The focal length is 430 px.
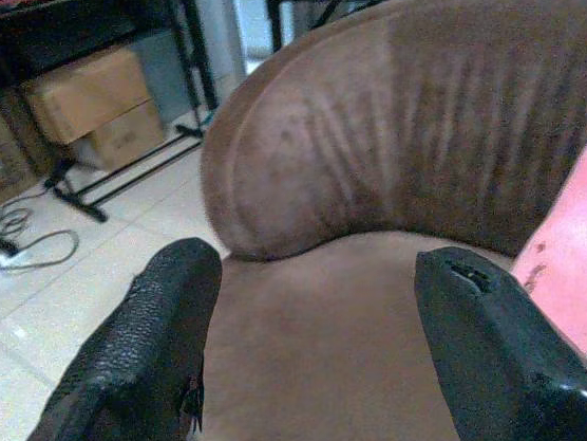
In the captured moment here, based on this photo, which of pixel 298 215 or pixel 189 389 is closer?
pixel 189 389

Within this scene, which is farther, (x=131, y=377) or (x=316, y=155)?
(x=316, y=155)

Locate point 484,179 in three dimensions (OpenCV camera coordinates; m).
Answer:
(0.281, -0.060, 0.639)

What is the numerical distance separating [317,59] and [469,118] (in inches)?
9.55

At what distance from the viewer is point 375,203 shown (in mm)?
728

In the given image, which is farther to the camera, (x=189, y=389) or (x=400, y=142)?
(x=400, y=142)

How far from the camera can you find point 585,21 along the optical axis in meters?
0.547

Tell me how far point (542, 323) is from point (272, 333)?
53.4cm

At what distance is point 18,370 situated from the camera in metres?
1.062

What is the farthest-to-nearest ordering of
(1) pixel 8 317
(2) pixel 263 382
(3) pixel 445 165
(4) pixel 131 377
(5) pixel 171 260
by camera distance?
(1) pixel 8 317, (3) pixel 445 165, (2) pixel 263 382, (5) pixel 171 260, (4) pixel 131 377

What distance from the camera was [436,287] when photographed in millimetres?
92

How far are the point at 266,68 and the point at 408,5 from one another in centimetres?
23.5

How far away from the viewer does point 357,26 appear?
2.214 ft

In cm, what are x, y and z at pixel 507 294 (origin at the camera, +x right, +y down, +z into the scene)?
(3.6, 1.2, 7.2)

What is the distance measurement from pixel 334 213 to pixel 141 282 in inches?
25.89

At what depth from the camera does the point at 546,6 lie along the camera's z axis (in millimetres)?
574

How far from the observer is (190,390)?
0.073 meters

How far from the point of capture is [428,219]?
713 mm

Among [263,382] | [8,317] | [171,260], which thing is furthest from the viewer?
[8,317]

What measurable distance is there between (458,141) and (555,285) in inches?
11.23

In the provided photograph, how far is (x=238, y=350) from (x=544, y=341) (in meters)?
0.542

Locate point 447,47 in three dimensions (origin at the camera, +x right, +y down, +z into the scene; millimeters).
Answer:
(221, -249, 627)

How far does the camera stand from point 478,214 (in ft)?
2.181
